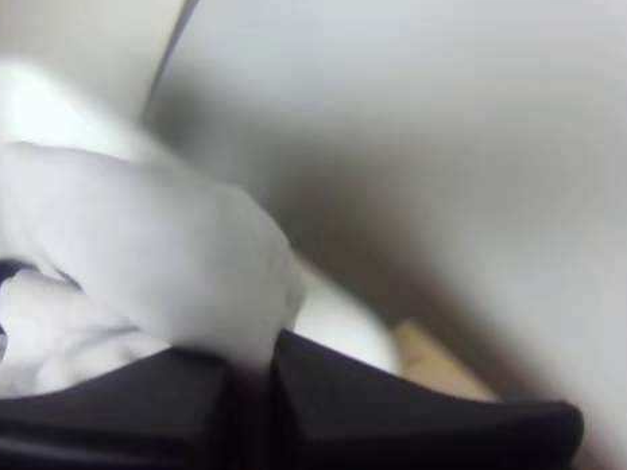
Tell me the distance between the camera and the point at (x=446, y=280).

23.3 inches

Does the point at (x=475, y=244) lie farther from the camera than the point at (x=622, y=31)?

yes

Depth-wise, which is further back, the point at (x=232, y=182) or the point at (x=453, y=27)?

the point at (x=232, y=182)

How far does the point at (x=394, y=113) lie from the point of view of this shot?

19.9 inches

Tell me how far into the scene the point at (x=154, y=376) sits, measured from the camera.

2.6 inches

Please compute the straight-line distance between the point at (x=154, y=376) and the point at (x=622, y=31).

18.4 inches

